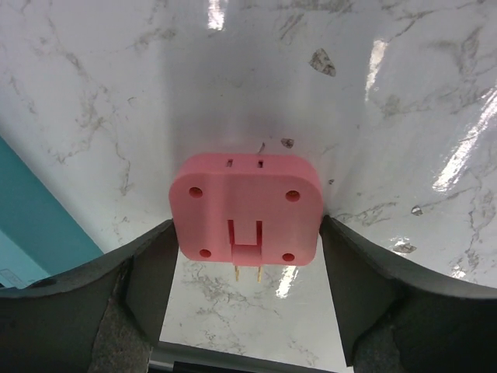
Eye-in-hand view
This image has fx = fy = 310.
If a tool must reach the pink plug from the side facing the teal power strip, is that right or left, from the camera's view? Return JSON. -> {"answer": "left"}
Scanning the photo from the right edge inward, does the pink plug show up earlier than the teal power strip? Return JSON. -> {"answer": "yes"}
